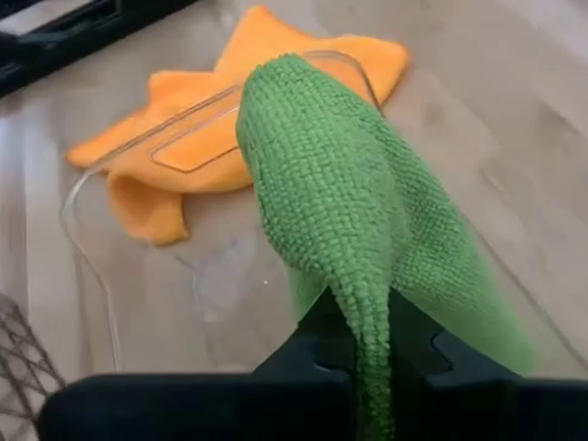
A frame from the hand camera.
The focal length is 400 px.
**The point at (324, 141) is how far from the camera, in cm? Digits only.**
10.0

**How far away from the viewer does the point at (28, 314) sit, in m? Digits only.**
0.320

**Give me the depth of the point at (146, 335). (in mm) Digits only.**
282

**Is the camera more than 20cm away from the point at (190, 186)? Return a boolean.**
True

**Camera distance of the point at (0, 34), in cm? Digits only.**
45.4

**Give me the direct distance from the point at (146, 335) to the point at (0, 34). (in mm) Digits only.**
394

